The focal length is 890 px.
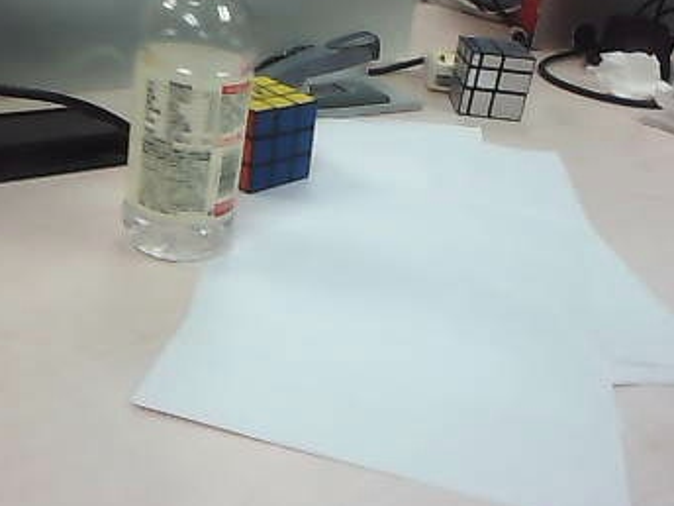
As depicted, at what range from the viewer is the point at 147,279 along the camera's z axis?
0.47 metres

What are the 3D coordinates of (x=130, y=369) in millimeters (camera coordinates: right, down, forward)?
(-93, 53, 398)

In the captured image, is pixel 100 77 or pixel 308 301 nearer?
pixel 308 301

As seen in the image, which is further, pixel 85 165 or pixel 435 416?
pixel 85 165

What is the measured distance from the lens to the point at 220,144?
18.28 inches

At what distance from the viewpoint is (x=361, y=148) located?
68.3 cm

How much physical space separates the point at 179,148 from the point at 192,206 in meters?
0.04

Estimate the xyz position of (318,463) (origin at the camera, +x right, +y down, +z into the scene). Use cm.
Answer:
(-0.8, 8.5, 36.3)

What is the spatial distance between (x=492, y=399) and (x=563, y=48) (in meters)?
0.76

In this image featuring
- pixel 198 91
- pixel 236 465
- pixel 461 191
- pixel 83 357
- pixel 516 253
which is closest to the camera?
pixel 236 465

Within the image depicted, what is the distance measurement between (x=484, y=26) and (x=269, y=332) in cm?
79.3

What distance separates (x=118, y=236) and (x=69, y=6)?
26.3 centimetres

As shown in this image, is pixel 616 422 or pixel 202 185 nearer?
pixel 616 422

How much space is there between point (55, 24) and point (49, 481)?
1.467 feet

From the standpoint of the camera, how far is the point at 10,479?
32.9 centimetres

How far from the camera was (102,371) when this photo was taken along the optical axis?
393 mm

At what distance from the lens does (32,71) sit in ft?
2.24

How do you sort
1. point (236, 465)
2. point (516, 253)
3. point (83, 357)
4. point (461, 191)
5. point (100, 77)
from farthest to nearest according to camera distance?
point (100, 77)
point (461, 191)
point (516, 253)
point (83, 357)
point (236, 465)

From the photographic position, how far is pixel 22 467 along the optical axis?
33.5 centimetres

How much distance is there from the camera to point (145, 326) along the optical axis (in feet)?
1.41

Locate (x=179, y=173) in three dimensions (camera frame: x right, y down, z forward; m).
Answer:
(-0.083, -0.042, 0.464)

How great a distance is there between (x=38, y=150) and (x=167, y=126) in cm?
15.9

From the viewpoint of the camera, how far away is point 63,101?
22.19 inches
